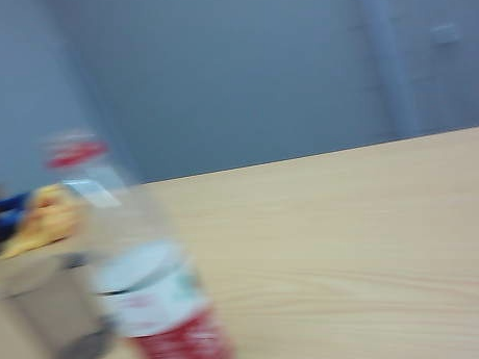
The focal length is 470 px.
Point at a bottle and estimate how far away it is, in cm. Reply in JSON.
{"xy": [158, 302], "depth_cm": 31.7}
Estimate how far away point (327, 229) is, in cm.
54.4
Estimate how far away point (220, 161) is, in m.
2.291
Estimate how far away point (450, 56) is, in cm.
159.0
